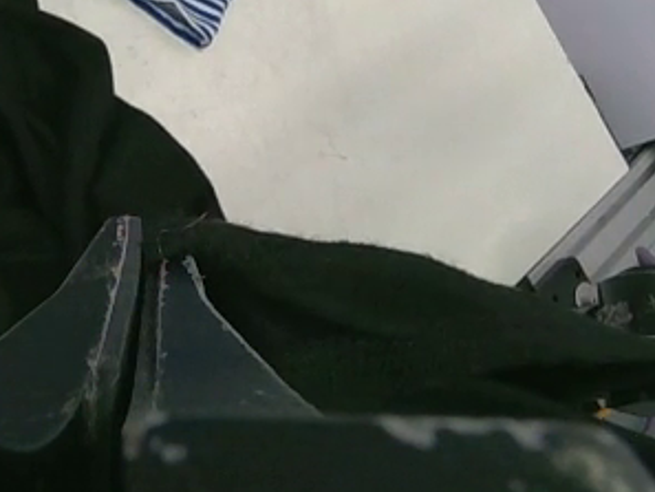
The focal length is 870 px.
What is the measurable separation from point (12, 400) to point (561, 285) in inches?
26.27

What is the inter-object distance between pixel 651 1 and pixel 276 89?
1.332 feet

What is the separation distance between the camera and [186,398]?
7.8cm

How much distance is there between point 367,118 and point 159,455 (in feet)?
1.959

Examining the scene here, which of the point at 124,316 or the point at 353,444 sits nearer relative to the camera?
the point at 353,444

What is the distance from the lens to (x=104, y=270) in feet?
0.377

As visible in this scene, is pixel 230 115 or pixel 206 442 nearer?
pixel 206 442

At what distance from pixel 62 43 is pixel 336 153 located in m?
0.237

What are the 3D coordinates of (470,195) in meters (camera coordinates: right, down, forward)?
(0.105, -0.039, 0.675)

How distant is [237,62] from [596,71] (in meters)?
0.439

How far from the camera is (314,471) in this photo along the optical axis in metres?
0.034

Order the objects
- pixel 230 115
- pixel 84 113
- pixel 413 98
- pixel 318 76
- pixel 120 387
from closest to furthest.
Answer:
pixel 120 387
pixel 84 113
pixel 230 115
pixel 318 76
pixel 413 98

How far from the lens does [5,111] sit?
0.378m

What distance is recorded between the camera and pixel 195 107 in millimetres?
524

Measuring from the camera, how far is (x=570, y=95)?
796 mm

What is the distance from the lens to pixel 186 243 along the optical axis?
13.1cm

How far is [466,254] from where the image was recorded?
657 millimetres

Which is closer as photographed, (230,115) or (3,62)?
(3,62)

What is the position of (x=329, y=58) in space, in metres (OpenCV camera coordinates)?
(0.001, -0.132, 0.609)

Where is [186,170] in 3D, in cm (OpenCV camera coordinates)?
(-7.5, -4.0, 45.7)

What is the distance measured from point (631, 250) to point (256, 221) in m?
0.395

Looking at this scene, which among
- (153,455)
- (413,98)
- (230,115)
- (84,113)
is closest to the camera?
(153,455)

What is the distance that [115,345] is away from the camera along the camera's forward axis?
0.298 feet
